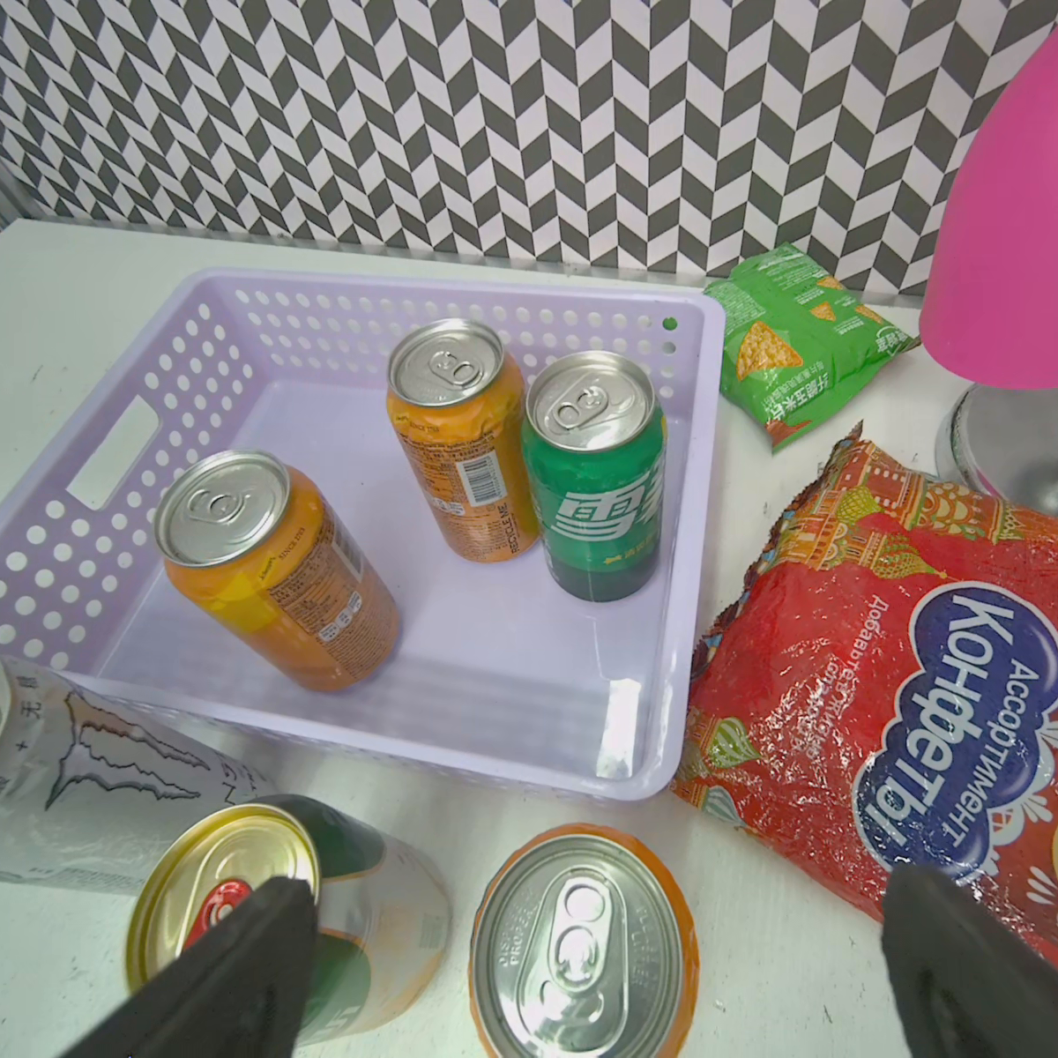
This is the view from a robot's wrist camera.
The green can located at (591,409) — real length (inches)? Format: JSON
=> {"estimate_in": 4.8}
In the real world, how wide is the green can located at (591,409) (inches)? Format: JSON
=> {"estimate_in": 2.3}
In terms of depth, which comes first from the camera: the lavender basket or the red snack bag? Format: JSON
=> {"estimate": "red snack bag"}
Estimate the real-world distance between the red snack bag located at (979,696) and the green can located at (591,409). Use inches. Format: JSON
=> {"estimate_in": 7.6}
